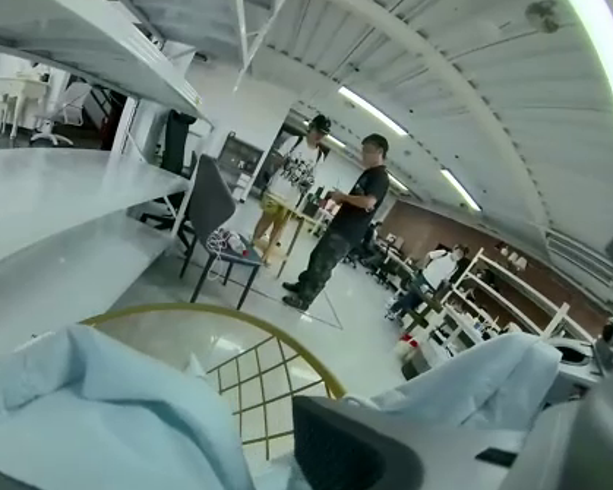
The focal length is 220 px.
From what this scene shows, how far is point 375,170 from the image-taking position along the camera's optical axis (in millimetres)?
1768

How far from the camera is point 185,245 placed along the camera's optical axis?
1.733 m

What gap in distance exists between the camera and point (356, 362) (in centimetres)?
170.5

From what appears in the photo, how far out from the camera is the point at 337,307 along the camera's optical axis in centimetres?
248.6

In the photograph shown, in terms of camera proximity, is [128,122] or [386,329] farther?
[386,329]

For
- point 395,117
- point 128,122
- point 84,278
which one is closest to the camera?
point 84,278

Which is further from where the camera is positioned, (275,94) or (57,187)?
(275,94)

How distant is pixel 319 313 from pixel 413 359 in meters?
1.061

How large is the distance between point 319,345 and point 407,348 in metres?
1.356

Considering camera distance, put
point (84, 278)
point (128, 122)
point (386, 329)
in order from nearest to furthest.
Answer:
point (84, 278) → point (128, 122) → point (386, 329)

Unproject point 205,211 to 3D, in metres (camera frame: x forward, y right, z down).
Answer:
(0.999, -0.476, -0.178)

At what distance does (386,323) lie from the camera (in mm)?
3105

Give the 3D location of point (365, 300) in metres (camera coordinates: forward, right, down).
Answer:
(3.461, 0.934, 0.838)

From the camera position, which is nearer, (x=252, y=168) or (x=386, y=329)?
(x=386, y=329)

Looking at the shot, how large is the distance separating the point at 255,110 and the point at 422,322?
16.398 feet

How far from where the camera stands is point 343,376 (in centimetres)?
142.3

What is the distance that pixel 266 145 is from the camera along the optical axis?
482.1 cm

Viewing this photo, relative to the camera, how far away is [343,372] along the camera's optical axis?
4.815 feet

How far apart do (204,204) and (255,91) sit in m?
4.639

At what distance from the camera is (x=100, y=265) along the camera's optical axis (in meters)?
0.726

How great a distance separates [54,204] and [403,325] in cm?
411.8

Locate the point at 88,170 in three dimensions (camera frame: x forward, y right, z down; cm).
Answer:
(55.2, -75.5, -32.3)

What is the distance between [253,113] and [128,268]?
475.3cm
